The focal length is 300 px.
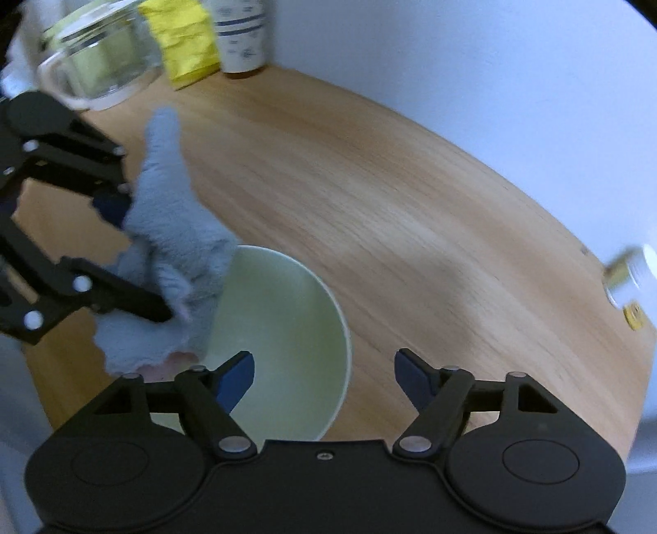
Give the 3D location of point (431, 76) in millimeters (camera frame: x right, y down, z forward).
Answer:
(110, -220, 253)

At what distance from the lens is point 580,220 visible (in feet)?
0.774

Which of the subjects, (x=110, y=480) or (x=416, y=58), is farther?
(x=416, y=58)

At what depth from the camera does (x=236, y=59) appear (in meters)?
0.324

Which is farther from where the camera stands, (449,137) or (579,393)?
(449,137)

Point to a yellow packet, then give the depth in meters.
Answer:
(184, 41), 0.304 meters

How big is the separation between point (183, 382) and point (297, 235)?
17.5cm

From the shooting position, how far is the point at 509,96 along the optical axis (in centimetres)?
21.1

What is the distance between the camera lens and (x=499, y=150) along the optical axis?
264mm

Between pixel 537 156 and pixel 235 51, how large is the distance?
0.387 metres

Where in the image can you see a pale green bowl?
[283,324]

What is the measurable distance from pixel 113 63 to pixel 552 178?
27.50 inches

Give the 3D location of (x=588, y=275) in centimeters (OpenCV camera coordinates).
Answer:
(26.9, -1.1, 23.0)

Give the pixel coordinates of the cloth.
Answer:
(168,214)

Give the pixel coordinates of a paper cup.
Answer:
[242,32]

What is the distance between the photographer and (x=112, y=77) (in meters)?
0.351

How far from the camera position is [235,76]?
35.3cm

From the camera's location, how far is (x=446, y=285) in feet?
0.734

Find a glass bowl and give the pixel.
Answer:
[98,61]

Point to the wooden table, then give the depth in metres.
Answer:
(410, 197), 0.261 metres

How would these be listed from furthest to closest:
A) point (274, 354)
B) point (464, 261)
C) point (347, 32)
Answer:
point (347, 32) → point (464, 261) → point (274, 354)

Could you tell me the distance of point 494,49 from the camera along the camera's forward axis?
18.3cm

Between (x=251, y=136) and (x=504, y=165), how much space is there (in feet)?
0.901
